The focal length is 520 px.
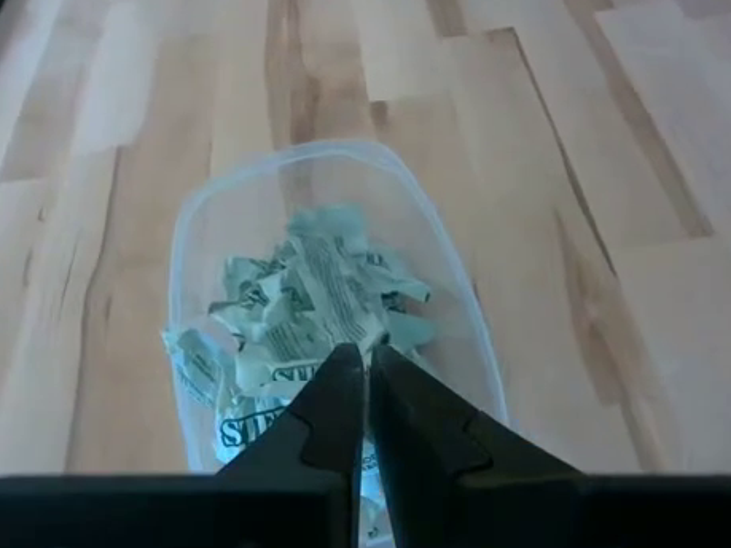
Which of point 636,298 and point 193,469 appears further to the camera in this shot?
point 636,298

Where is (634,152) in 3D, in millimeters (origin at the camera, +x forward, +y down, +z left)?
(249, -56, -123)

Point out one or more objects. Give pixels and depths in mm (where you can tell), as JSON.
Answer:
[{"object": "clear tub", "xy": [188, 241]}, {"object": "sachet", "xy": [233, 424], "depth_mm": 144}]

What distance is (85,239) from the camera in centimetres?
25.1

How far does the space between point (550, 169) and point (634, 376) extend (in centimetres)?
10.1

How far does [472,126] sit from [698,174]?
0.332ft

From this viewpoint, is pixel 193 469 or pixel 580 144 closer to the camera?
pixel 193 469

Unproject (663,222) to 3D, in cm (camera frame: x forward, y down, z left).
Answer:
(22.8, -2.2, -12.5)

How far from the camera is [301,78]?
0.978ft

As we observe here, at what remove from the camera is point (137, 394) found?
0.206 m

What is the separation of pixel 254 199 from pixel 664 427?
0.639 feet

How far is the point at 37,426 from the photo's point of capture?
202 mm

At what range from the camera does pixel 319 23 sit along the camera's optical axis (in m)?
0.324

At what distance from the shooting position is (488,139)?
0.855 ft

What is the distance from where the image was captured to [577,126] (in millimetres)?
260

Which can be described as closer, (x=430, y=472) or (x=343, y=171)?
(x=430, y=472)

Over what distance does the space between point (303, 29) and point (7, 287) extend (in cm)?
22.8

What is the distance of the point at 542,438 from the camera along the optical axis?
0.187 meters
